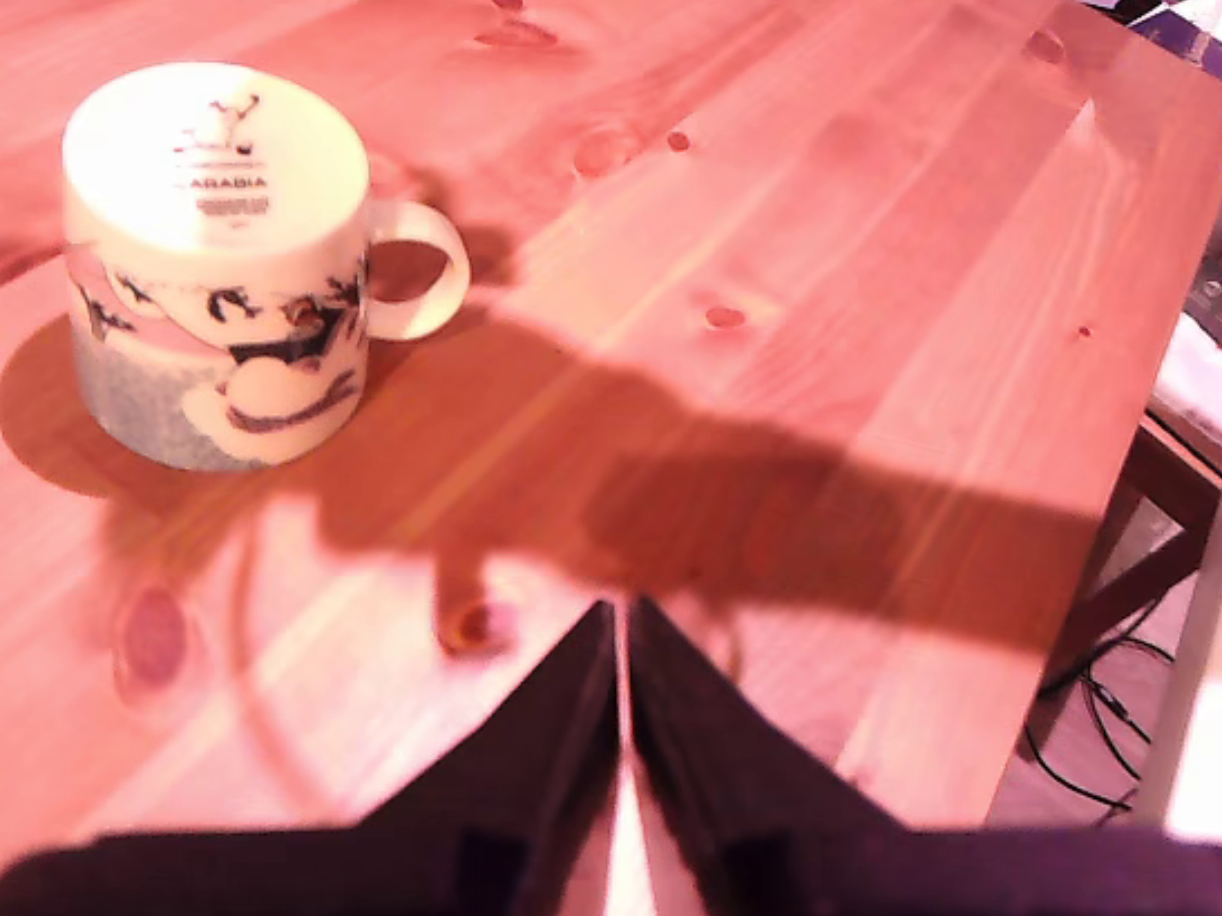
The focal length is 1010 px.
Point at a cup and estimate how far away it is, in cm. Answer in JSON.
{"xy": [226, 264], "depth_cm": 23.8}
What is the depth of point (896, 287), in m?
0.419
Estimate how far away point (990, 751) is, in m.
0.302
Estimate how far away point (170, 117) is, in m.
0.256
